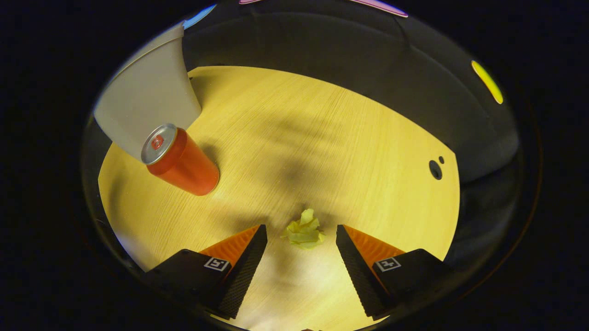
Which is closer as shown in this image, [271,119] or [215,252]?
[215,252]

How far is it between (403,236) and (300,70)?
0.445 m

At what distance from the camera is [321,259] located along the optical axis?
0.150 meters

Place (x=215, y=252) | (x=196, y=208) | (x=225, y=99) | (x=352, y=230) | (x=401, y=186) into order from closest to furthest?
(x=215, y=252), (x=352, y=230), (x=196, y=208), (x=401, y=186), (x=225, y=99)

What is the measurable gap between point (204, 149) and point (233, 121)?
7.3 cm

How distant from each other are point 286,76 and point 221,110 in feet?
0.597

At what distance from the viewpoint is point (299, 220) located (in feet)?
0.503

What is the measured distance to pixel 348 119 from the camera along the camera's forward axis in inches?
9.21

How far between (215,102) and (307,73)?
0.749 ft

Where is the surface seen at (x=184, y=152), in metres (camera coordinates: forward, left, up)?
(0.103, 0.101, 0.017)

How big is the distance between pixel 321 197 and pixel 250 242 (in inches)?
4.24

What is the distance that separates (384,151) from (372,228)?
0.145 metres

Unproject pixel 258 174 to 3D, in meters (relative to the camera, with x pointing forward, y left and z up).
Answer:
(0.187, 0.050, -0.008)

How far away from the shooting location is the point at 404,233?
166 millimetres

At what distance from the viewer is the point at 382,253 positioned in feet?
0.253

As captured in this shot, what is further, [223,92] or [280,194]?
[223,92]

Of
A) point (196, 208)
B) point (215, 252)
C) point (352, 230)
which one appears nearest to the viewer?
point (215, 252)

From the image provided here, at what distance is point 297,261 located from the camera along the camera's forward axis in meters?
0.148

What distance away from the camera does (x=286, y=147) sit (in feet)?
0.670

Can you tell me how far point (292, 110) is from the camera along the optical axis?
0.234m

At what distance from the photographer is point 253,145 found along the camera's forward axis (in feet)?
0.664

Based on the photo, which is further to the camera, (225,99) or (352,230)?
(225,99)

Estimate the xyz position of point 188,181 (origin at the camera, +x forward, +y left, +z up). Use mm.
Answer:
(125, 115, -14)
